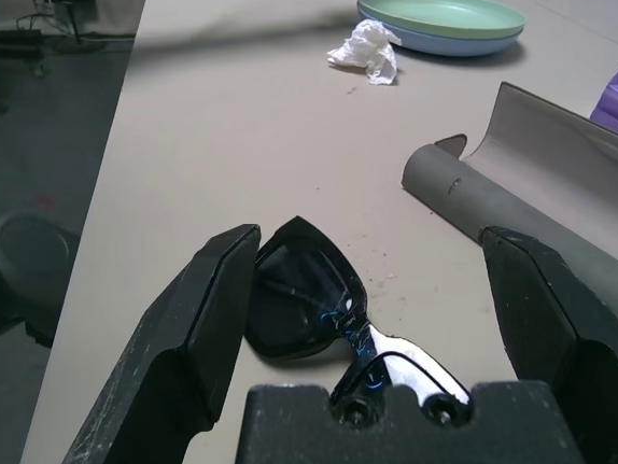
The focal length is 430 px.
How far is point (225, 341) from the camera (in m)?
0.10
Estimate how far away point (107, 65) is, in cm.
211.4
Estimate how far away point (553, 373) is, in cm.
8.2
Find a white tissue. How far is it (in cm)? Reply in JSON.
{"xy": [367, 50], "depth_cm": 38.0}
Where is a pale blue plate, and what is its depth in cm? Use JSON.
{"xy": [441, 45], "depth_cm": 42.0}
